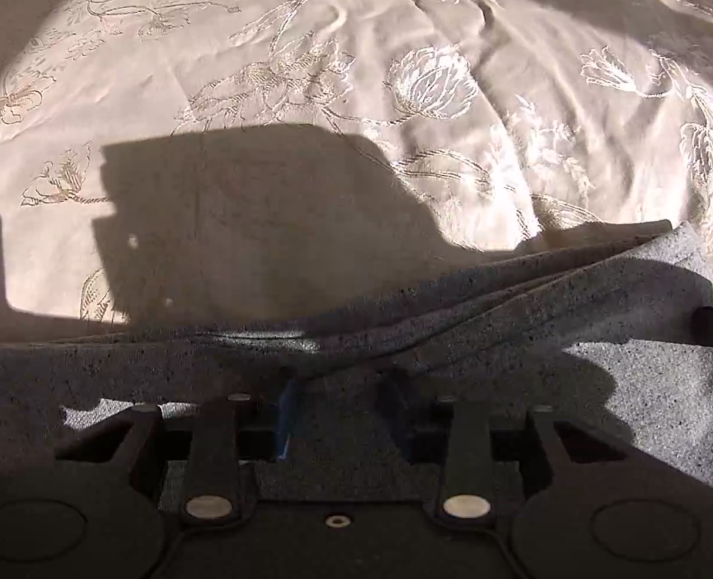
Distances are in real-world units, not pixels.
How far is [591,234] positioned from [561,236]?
0.058 ft

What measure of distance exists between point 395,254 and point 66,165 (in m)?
0.183

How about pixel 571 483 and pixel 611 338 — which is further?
pixel 611 338

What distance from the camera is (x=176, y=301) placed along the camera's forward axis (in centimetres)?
16.3

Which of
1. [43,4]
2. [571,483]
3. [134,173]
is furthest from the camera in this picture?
[43,4]

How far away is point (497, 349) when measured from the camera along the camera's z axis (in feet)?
0.483

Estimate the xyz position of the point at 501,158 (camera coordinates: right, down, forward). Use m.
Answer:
(0.068, -0.061, 0.192)

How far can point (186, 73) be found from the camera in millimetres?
219

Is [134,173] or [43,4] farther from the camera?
[43,4]

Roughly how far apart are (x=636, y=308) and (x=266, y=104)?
195 mm

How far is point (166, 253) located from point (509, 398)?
0.145 meters

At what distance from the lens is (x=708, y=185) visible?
0.196 meters

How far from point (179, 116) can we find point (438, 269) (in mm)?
153

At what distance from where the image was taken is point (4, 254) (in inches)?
6.88

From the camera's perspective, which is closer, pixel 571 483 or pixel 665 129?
pixel 571 483

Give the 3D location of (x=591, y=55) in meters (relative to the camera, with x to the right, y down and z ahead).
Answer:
(0.158, -0.153, 0.230)

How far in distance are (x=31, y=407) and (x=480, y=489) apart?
16.6cm

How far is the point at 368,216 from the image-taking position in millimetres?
177

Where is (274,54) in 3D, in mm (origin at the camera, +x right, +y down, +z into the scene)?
(-46, -135, 223)

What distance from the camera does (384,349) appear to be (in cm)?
14.6

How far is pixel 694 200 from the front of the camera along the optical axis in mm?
192

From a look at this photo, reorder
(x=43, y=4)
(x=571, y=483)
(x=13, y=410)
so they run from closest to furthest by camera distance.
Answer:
(x=571, y=483), (x=13, y=410), (x=43, y=4)

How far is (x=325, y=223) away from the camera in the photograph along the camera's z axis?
0.176m
